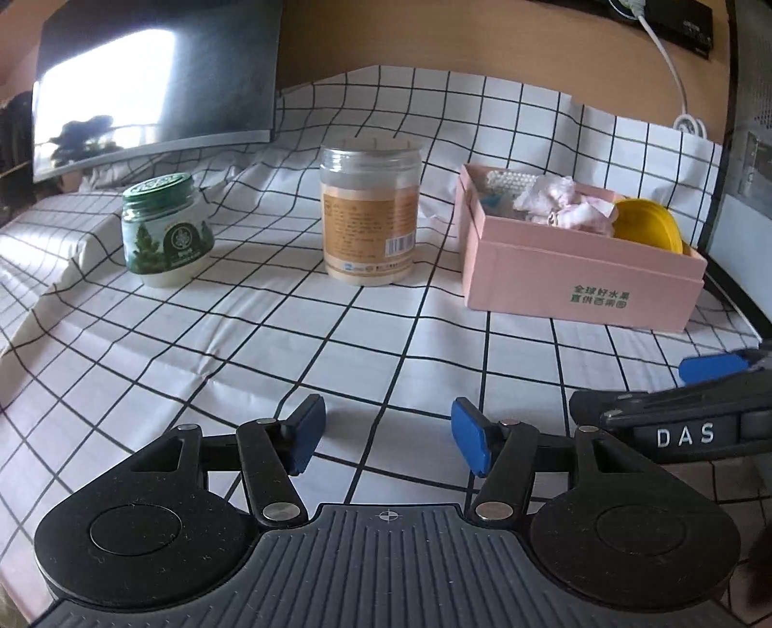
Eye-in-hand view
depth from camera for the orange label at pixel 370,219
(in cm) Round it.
23 cm

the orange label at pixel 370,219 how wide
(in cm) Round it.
7 cm

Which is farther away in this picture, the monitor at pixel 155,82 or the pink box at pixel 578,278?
The monitor

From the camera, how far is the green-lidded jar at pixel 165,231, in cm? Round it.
23 cm

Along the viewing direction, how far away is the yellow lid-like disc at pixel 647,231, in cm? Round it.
24 cm

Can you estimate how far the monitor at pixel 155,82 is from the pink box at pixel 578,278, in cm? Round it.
55 cm

